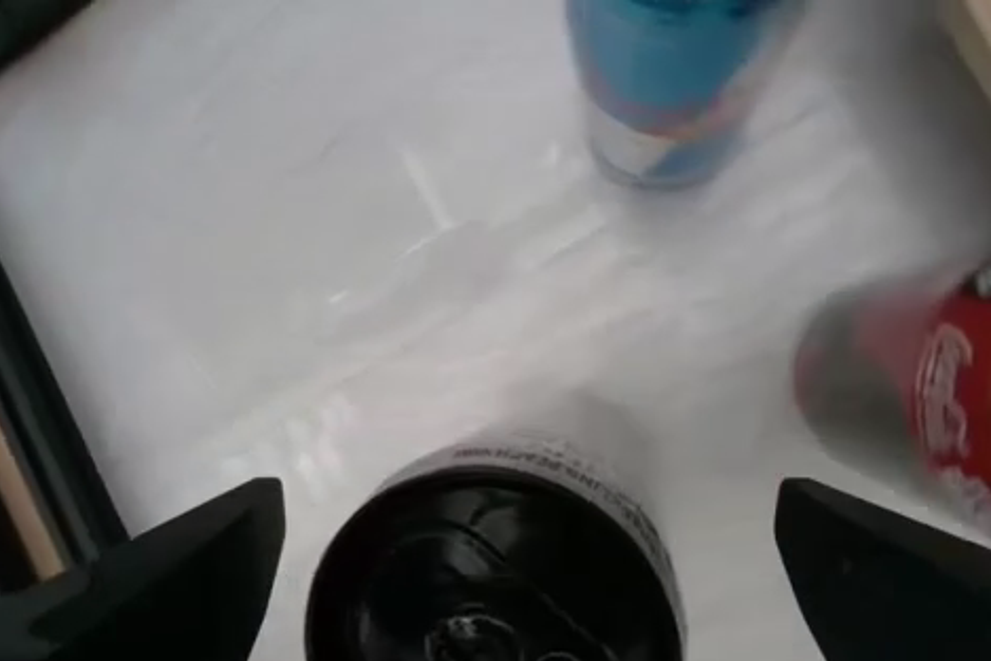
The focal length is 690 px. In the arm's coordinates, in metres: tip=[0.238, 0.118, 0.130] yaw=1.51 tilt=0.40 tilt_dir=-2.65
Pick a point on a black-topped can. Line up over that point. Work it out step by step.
Black-topped can: pixel (493, 636)
Where the gripper would land: (523, 506)
Error right in the image ~ -0.003 m
Error up in the image ~ -0.016 m
Image right, in the arm's axes = (cos(yaw), sin(yaw)) = (cos(1.51), sin(1.51)) = (0.061, 0.998)
Image up, in the arm's axes = (-sin(yaw), cos(yaw)) = (-0.998, 0.061)
Move = error right * image right + error up * image up = -0.003 * (0.061, 0.998) + (-0.016) * (-0.998, 0.061) = (0.016, -0.004) m
Target = tip + move = (0.238, 0.118) + (0.016, -0.004) = (0.254, 0.114) m
Distance to move = sqrt(0.016**2 + (-0.004)**2) = 0.016 m
Already lined up (within 0.02 m)? 0.016 < 0.02, so yes
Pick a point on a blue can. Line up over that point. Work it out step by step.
Blue can: pixel (677, 55)
Where the gripper would land: (523, 506)
Error right in the image ~ 0.026 m
Error up in the image ~ 0.081 m
Image right, in the arm's axes = (cos(yaw), sin(yaw)) = (cos(1.51), sin(1.51)) = (0.061, 0.998)
Image up, in the arm's axes = (-sin(yaw), cos(yaw)) = (-0.998, 0.061)
Move = error right * image right + error up * image up = 0.026 * (0.061, 0.998) + 0.081 * (-0.998, 0.061) = (-0.079, 0.031) m
Target = tip + move = (0.238, 0.118) + (-0.079, 0.031) = (0.159, 0.149) m
Distance to move = sqrt((-0.079)**2 + 0.031**2) = 0.085 m
Already lined up (within 0.02 m)? 0.085 >= 0.02, so no
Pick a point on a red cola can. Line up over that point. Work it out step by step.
Red cola can: pixel (964, 368)
Where the gripper would land: (523, 506)
Error right in the image ~ 0.073 m
Error up in the image ~ 0.021 m
Image right, in the arm's axes = (cos(yaw), sin(yaw)) = (cos(1.51), sin(1.51)) = (0.061, 0.998)
Image up, in the arm's axes = (-sin(yaw), cos(yaw)) = (-0.998, 0.061)
Move = error right * image right + error up * image up = 0.073 * (0.061, 0.998) + 0.021 * (-0.998, 0.061) = (-0.017, 0.074) m
Target = tip + move = (0.238, 0.118) + (-0.017, 0.074) = (0.221, 0.192) m
Distance to move = sqrt((-0.017)**2 + 0.074**2) = 0.076 m
Already lined up (within 0.02 m)? 0.076 >= 0.02, so no
